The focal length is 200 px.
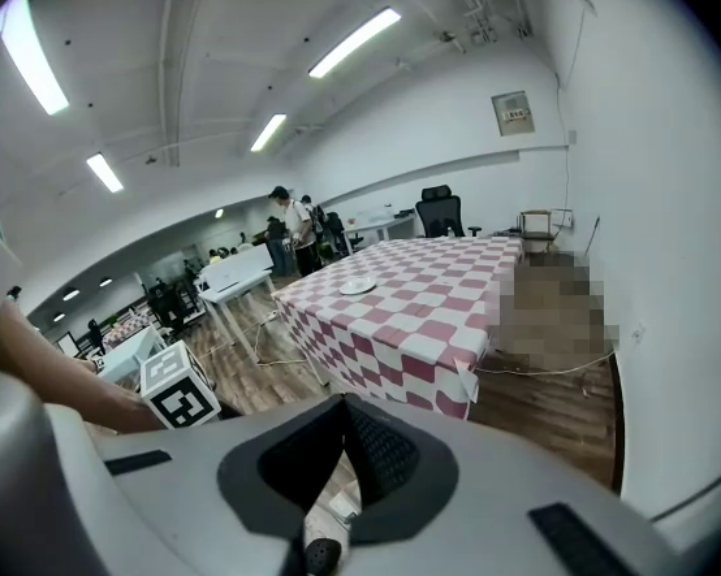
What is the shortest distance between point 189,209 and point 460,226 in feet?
16.268

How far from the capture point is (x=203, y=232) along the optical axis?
4.210 m

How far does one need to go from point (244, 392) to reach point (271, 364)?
0.354 metres

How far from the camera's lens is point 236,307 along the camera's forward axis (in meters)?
3.518

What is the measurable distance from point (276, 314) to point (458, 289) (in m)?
2.594

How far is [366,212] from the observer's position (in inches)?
132.42

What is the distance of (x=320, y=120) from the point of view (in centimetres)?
328.2

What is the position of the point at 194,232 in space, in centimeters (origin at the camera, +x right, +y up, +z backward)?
(-424.4, 152.3, -403.3)

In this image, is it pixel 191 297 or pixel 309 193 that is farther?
pixel 309 193

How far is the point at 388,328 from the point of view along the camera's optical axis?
50.0 centimetres

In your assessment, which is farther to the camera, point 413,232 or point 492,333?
point 413,232

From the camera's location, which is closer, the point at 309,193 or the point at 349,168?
the point at 349,168

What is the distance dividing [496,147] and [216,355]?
443.8cm

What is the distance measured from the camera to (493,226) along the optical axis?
254.8 cm

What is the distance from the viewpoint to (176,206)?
298.9 centimetres

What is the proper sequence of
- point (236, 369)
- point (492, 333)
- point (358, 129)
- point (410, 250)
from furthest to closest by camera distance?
1. point (358, 129)
2. point (236, 369)
3. point (410, 250)
4. point (492, 333)

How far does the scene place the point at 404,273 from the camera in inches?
32.42

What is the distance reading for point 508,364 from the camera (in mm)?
1055

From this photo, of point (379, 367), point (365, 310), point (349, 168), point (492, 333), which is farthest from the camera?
point (349, 168)

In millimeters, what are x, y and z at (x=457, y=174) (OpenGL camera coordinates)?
(1431, 1663, -2564)

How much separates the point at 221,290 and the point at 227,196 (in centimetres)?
345.4

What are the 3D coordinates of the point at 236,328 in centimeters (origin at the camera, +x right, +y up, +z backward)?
(-111.9, -35.7, -155.4)

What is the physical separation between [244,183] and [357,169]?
268.7cm
